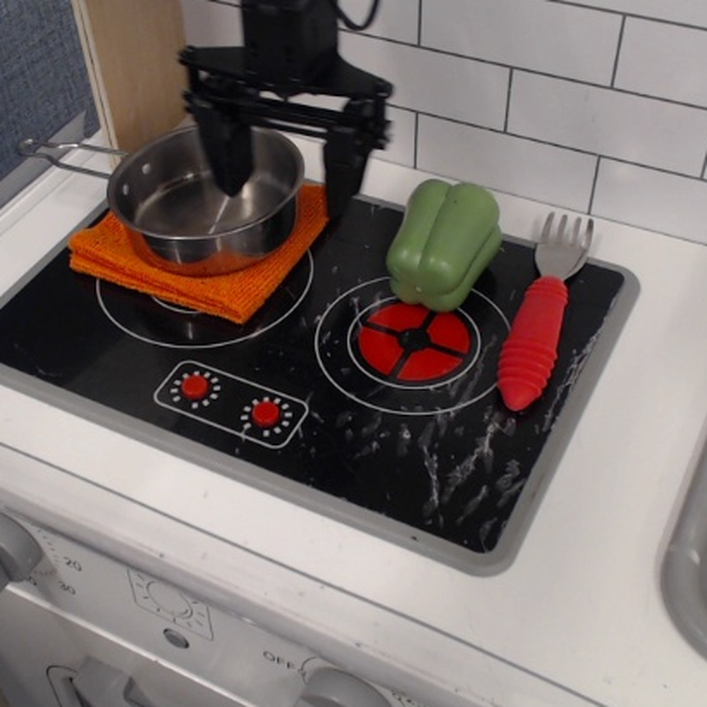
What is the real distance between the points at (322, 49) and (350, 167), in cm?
5.4
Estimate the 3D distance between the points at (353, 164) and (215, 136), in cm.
6.8
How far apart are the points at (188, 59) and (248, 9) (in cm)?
4.8
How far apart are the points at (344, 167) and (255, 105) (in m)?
0.05
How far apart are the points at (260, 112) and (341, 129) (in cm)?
4.4
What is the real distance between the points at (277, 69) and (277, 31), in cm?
1.8
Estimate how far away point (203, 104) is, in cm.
47.6
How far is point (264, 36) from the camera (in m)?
0.44
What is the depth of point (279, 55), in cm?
44.8
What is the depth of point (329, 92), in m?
0.45
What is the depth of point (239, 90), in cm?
48.9
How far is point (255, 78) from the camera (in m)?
0.46
